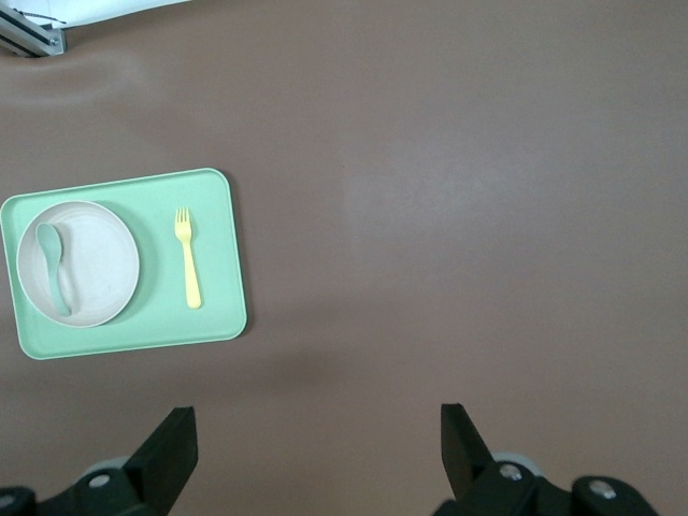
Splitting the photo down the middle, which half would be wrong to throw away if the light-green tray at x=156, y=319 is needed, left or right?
left
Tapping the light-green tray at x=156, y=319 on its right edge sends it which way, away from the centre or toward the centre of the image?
away from the centre
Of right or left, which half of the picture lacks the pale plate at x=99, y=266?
right
